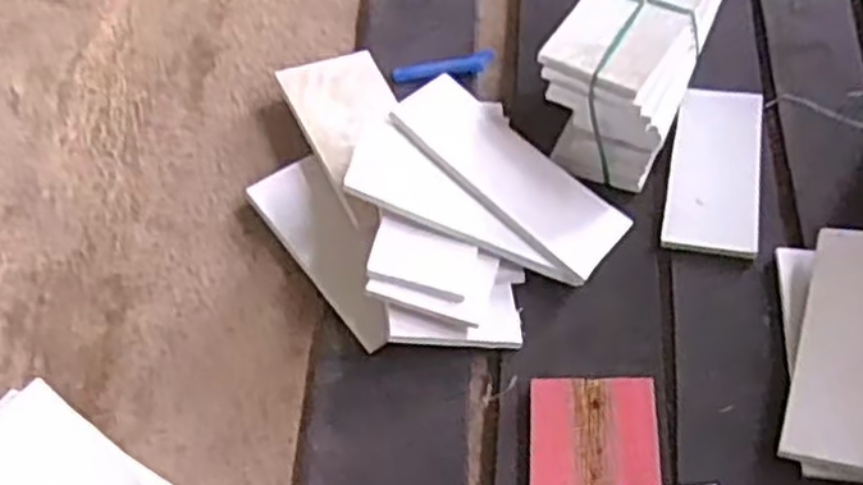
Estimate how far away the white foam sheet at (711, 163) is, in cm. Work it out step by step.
Edge pixels: (724, 91), (708, 253)
Physical size ≈ 19.6 cm
Size in the image = √((724 − 708)² + (253 − 91)²) = 163 px
Focal length ≈ 870 px
Distance from the camera = focal length × physical size ÷ size in the image = 870 × 19.6 ÷ 163 = 104.6 cm
